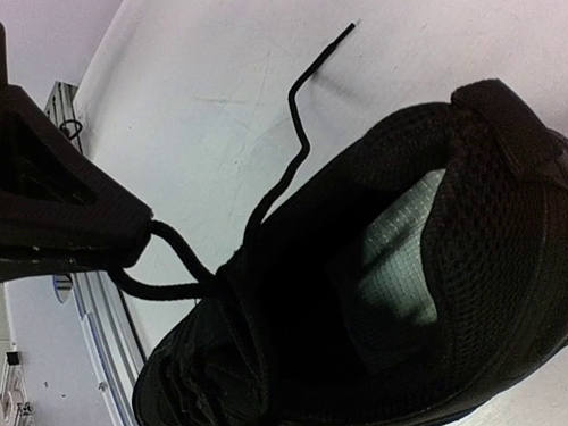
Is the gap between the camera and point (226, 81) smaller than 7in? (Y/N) N
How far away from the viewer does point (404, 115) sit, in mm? I'd estimate 69mm.
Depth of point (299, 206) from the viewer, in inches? Estimated at 4.6in.
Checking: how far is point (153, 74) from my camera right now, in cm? Point (153, 74) sits about 37.2cm away.
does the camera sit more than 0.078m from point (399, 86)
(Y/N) Y
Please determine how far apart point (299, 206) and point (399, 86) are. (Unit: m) The distance is about 0.114m.
